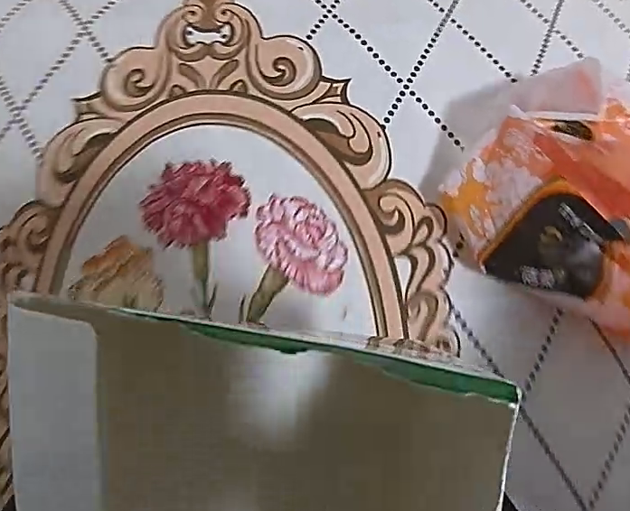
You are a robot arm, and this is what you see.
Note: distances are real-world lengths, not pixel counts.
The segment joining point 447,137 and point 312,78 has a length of 7.8 cm.
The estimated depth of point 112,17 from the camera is 29.7 cm.
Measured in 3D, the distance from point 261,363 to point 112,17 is 28.8 cm.
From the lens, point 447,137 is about 28.3 cm away.
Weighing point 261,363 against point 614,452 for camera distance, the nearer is point 261,363.
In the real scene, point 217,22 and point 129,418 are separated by 27.1 cm, point to point.
